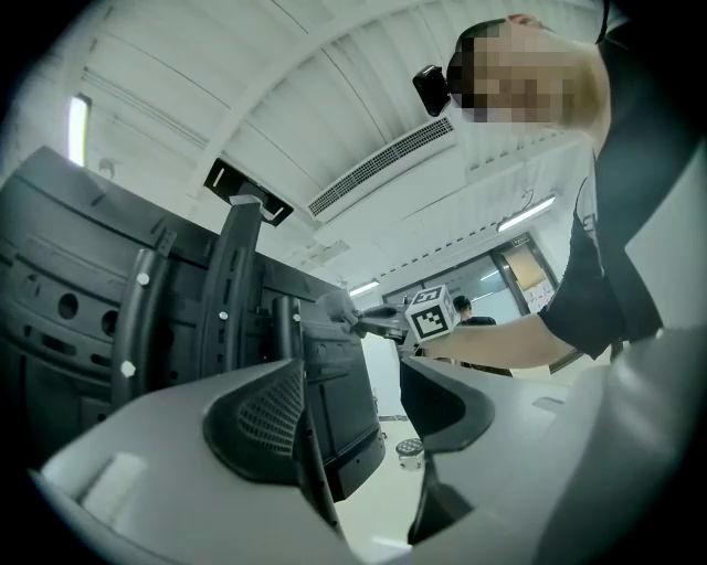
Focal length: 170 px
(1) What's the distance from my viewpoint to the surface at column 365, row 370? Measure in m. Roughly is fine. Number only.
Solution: 0.6
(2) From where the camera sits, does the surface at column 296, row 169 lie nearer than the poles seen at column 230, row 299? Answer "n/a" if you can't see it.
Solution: Nope
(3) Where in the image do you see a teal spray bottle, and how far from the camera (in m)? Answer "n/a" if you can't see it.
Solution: n/a
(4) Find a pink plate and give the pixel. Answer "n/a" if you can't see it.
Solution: n/a
